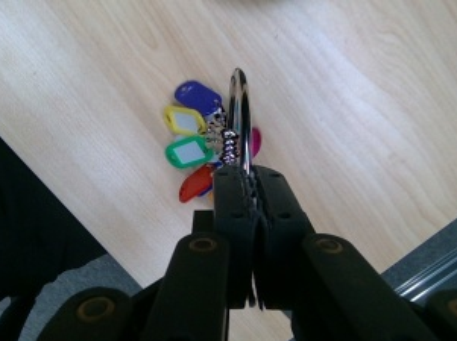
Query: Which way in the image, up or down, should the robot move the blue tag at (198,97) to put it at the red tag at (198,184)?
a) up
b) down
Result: b)
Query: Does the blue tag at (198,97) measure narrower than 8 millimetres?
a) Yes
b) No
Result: b)
